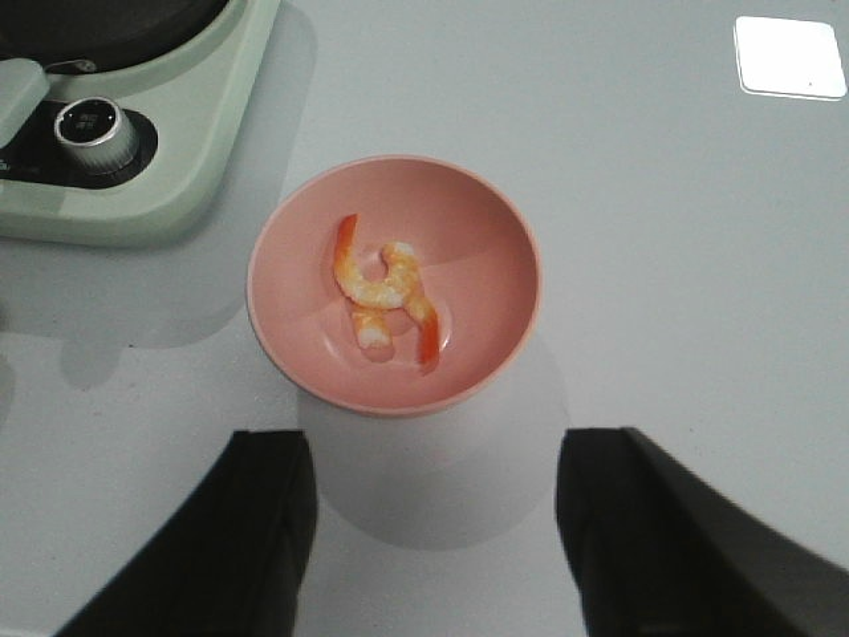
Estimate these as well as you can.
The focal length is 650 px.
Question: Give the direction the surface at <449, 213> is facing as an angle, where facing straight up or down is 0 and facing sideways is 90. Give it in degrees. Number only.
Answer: 63

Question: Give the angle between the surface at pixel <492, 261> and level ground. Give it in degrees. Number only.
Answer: 60

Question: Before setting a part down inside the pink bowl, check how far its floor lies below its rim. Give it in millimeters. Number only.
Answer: 52

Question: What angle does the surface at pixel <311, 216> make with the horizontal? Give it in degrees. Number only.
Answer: 68

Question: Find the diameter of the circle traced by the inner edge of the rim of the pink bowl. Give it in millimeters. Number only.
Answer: 126

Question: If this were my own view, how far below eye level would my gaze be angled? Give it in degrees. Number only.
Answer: 64

